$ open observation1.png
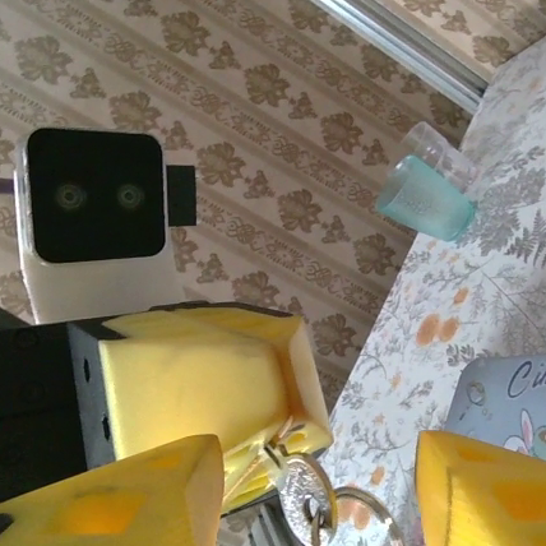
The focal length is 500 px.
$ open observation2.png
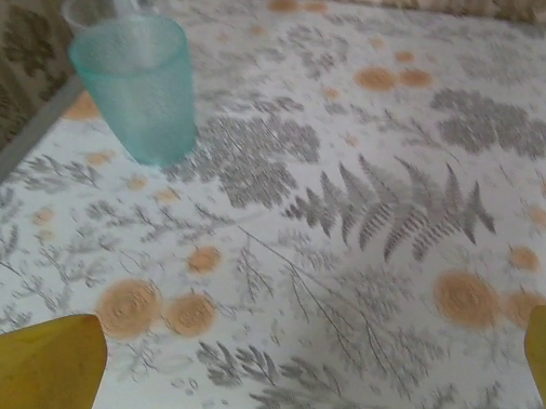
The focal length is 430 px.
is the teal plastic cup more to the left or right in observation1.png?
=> right
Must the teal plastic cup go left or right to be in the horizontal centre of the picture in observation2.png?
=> right
